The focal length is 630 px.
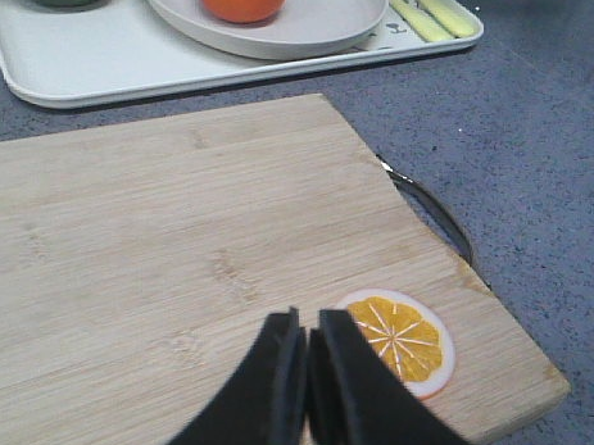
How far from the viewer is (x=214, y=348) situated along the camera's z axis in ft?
0.891

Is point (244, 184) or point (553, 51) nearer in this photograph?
point (244, 184)

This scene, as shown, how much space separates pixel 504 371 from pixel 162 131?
0.227 metres

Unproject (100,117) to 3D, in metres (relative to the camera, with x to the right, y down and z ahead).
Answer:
(-0.123, -0.066, 0.395)

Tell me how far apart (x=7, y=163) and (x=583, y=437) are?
1.016 ft

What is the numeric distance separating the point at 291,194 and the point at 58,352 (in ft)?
0.474

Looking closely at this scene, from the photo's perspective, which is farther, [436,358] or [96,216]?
[96,216]

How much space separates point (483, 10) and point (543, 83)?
0.401ft

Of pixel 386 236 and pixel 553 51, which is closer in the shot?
pixel 386 236

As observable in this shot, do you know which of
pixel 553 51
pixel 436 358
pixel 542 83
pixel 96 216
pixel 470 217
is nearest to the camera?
pixel 436 358

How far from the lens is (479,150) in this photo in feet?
1.394

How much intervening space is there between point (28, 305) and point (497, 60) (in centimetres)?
40.9

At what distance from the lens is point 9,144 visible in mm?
342

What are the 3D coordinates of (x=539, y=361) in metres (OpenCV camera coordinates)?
(0.110, 0.063, 0.288)

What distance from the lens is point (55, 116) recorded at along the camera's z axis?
0.390 m

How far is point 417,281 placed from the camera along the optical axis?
31.3 cm

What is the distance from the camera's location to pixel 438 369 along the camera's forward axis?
27.4 cm

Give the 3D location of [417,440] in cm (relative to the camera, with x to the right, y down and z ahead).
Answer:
(1.4, 2.6, 7.6)

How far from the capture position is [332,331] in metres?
0.112

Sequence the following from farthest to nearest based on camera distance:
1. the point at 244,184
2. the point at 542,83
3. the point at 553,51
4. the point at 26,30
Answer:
the point at 553,51 > the point at 542,83 > the point at 26,30 > the point at 244,184

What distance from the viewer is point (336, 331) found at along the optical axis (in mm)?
112

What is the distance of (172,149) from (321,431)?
0.275m

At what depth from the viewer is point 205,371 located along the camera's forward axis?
0.263 m
